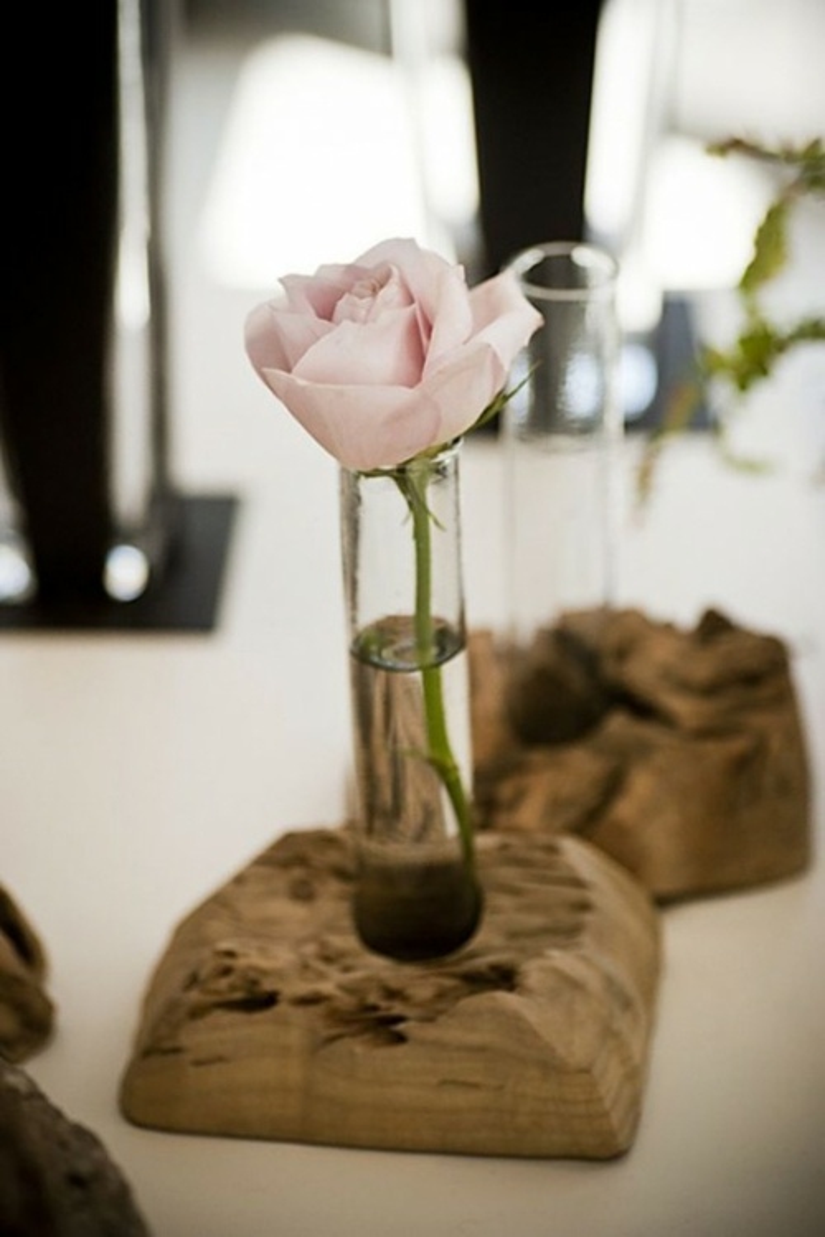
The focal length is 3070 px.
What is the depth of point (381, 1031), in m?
0.613
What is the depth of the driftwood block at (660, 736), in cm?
70.8
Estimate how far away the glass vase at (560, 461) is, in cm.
70.3
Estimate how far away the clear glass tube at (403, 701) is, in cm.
60.8
